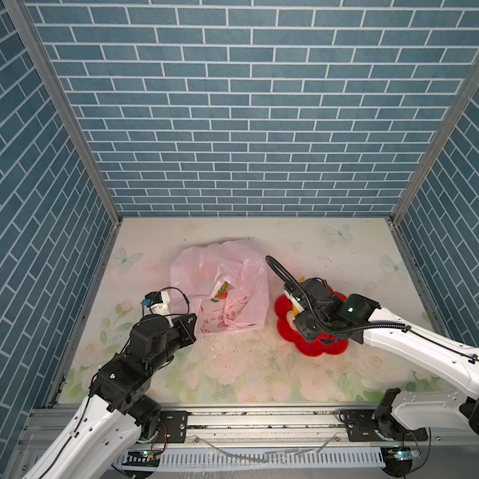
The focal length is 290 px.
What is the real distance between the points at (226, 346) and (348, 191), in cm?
75.8
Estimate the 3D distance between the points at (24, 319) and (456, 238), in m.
1.256
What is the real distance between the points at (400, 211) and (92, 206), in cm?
122.9
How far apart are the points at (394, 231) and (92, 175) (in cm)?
121.0
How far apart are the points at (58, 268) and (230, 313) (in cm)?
53.6
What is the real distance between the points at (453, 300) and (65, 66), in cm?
136.2
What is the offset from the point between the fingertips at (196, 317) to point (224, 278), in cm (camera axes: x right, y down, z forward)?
6.7, -9.3, 8.7
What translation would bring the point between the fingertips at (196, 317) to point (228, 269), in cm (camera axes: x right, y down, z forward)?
7.8, -11.8, 9.7
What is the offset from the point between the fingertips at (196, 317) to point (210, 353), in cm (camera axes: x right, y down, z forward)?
2.6, 13.4, 10.5
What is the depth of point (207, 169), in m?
1.090
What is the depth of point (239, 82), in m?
0.856
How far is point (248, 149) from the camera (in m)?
1.021
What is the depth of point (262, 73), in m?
0.834
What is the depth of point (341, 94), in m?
0.882
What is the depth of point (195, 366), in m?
0.855
